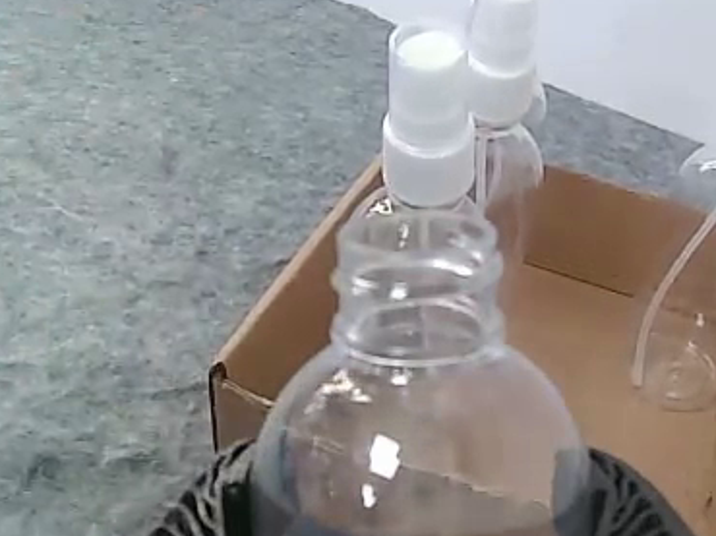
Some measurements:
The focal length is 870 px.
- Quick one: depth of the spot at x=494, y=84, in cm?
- 23.5 cm
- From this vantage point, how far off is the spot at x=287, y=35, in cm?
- 51.5 cm
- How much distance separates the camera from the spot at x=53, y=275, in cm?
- 34.3 cm
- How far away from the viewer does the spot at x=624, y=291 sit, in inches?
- 13.8 in
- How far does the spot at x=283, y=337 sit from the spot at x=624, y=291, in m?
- 0.149 m
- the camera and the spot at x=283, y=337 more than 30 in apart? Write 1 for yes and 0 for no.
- 0
